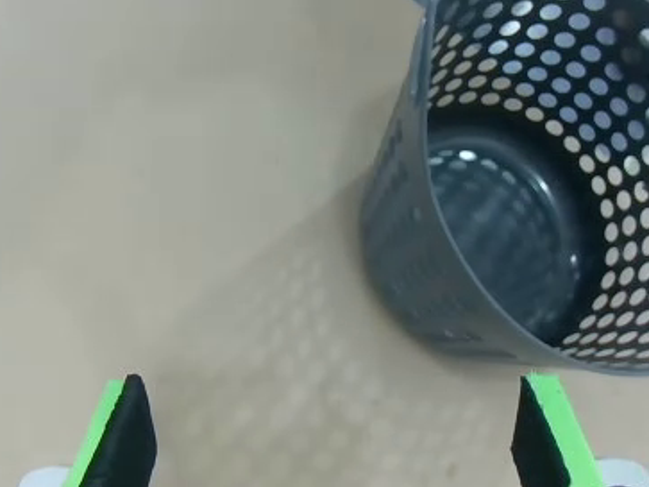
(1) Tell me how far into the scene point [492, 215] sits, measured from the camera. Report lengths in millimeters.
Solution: 517 millimeters.
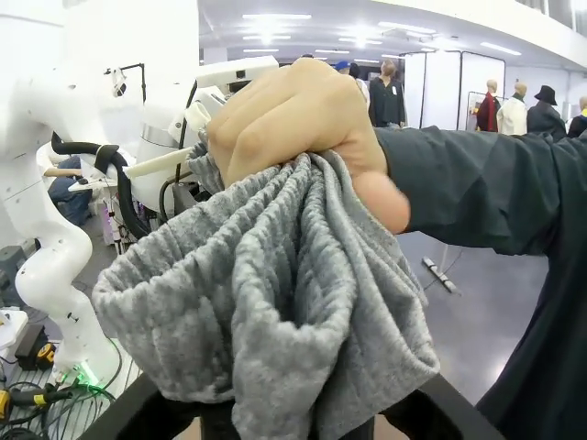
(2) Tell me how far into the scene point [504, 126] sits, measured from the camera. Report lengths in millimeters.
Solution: 2932 millimeters.
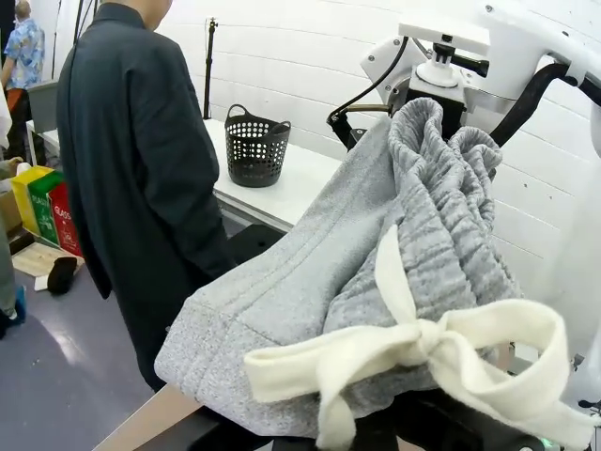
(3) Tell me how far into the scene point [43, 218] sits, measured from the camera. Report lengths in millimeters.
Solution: 1761 millimeters.
